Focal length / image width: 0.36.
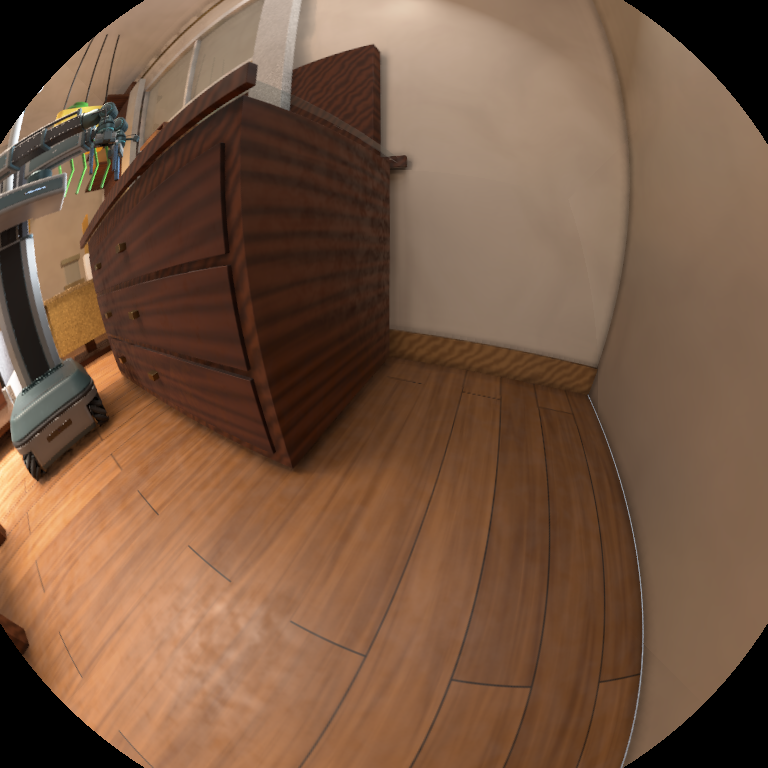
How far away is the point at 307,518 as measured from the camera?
508 mm

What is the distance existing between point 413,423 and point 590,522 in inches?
21.84

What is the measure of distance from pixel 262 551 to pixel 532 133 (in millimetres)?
1370

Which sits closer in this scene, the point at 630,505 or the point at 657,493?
the point at 657,493

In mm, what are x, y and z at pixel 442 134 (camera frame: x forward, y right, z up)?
(643, 201, 857)

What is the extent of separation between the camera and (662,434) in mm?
385

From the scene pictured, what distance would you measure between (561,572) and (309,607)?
1.558ft

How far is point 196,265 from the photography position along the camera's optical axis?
405mm

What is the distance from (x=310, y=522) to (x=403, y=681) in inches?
14.24

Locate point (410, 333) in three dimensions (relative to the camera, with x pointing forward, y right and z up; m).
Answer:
(1.070, 0.105, 0.201)

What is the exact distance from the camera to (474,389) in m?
0.935

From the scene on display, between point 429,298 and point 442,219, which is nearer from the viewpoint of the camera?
point 442,219

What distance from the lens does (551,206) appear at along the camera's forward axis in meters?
0.647

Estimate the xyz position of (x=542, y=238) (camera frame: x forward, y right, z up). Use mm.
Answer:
(717, 532, 488)

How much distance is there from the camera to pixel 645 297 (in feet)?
1.641

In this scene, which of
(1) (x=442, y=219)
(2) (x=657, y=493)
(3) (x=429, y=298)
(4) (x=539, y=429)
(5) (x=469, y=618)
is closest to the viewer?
(5) (x=469, y=618)

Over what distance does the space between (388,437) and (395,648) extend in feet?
1.711

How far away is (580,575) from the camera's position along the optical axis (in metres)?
0.345

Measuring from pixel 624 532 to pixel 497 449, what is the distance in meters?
0.422

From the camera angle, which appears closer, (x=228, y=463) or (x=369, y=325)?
(x=228, y=463)

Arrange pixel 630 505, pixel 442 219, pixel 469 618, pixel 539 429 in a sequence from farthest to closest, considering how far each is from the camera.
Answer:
pixel 442 219, pixel 539 429, pixel 630 505, pixel 469 618

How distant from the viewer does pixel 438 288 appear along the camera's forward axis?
3.123 feet

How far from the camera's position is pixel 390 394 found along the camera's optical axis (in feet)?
2.989
